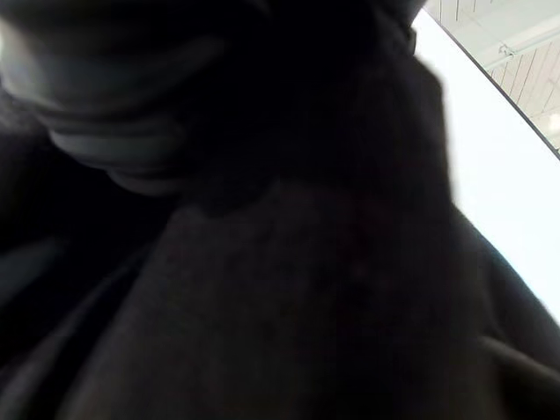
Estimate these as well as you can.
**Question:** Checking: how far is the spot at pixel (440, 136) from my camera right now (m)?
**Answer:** It's 0.072 meters away.

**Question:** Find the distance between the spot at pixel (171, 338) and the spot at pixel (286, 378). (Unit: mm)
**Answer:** Approximately 26 millimeters.

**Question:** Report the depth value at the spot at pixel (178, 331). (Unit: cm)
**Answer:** Its depth is about 5.6 centimeters.

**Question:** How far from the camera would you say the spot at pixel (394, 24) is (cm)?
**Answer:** Maybe 7.1 centimeters.

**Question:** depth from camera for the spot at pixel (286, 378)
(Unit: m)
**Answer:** Looks like 0.059 meters.

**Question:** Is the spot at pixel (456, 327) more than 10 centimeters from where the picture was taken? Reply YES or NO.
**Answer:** NO

